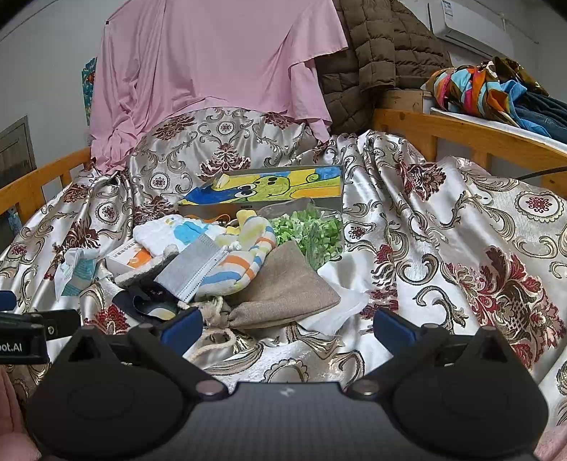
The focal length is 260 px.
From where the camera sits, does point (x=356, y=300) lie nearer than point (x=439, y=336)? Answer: No
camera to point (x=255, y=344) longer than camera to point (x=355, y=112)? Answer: No
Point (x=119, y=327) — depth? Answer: Roughly 23.2 cm
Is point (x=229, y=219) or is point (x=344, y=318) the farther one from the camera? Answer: Point (x=229, y=219)
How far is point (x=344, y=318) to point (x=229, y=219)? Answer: Roughly 32.7 cm
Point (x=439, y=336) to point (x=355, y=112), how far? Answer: Roughly 92.2 cm
